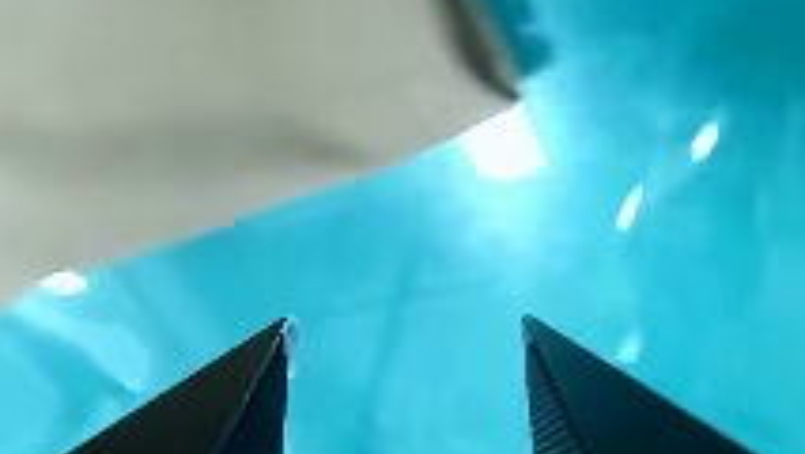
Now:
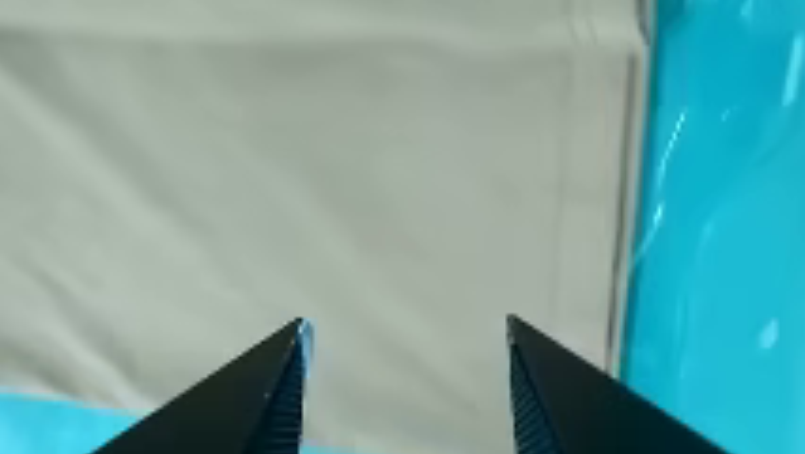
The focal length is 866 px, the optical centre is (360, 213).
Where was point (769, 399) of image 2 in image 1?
[644, 60]
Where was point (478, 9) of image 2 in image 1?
out of view
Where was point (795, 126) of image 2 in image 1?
out of view
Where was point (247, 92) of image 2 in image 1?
out of view
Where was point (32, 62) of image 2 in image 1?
out of view
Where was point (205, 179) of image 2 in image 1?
out of view
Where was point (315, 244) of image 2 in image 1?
[36, 118]
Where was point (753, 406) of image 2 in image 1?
[630, 82]
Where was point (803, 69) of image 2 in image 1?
out of view
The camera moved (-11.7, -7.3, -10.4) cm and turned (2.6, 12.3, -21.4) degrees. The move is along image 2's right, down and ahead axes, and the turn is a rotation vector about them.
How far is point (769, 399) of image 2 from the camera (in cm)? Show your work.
In image 1: (644, 60)
Lens distortion: small
With the camera's turn undone = (644, 60) rotated by (-2.6, -12.3, 21.4) degrees = (479, 181)
Shift in x = 479 − 769 = -290 px
Pixels from centre = 479 − 360 = 119 px
Depth = (focal length × move right − pixels from centre × move ahead) ÷ shift = (866 × (-11.7) − 119 × (-10.4)) ÷ (-290) = (-10132.2 − (-1237.6)) ÷ (-290) = -8894.6 ÷ (-290) = 30.7 cm
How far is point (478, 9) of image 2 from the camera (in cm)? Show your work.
In image 1: out of view, so can't triangulate
Depth ≈ 29.2 cm
